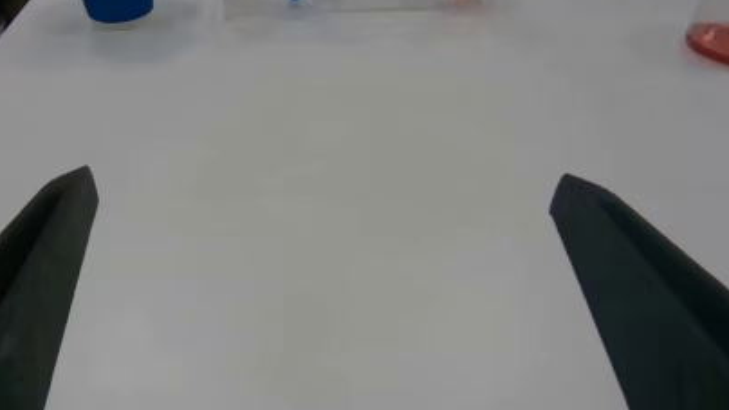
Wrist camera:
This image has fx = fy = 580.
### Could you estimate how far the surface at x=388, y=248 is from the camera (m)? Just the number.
0.312

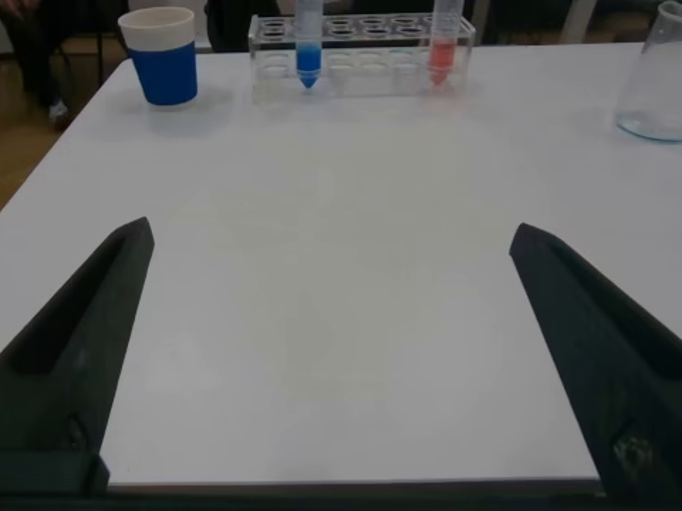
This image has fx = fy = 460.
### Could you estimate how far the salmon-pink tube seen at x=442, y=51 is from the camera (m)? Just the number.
0.505

